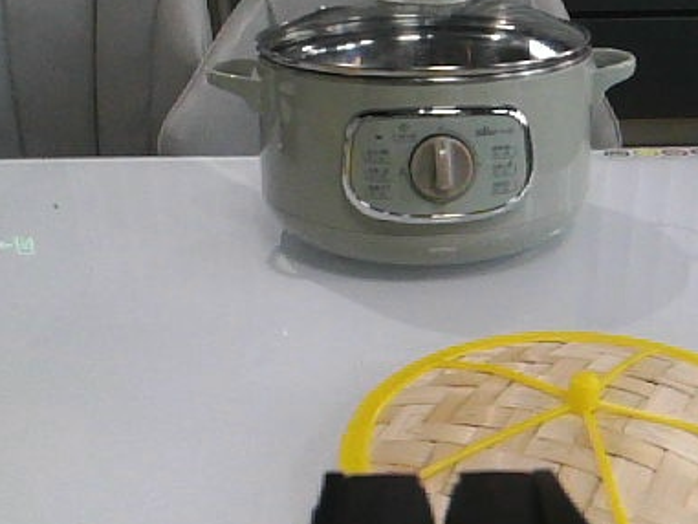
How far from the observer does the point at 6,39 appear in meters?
1.553

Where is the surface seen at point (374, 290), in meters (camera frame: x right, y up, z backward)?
(0.017, -0.019, -0.604)

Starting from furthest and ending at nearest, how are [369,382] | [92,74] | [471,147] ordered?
1. [92,74]
2. [471,147]
3. [369,382]

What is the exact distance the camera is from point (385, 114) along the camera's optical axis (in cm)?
55.8

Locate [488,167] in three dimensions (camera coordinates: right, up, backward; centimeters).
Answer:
(8.8, 5.9, -56.5)

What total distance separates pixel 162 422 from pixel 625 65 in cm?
40.6

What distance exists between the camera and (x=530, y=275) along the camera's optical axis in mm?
614

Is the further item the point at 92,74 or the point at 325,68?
the point at 92,74

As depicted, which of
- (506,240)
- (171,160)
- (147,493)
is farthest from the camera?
(171,160)

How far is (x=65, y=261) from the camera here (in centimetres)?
67.2

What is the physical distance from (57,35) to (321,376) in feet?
4.013

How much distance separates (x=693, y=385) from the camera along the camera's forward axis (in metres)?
0.420

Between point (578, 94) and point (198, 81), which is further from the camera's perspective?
point (198, 81)

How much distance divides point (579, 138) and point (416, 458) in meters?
0.314

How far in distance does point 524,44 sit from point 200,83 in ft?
1.536

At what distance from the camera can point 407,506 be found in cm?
10.9

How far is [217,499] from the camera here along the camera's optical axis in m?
0.411

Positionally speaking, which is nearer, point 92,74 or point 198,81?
point 198,81

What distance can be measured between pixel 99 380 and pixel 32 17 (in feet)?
3.916

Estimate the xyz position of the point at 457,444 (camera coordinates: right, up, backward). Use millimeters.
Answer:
(47, -79, -385)

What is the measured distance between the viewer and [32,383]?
515mm

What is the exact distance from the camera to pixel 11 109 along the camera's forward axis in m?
1.572

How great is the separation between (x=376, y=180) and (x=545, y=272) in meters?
0.142
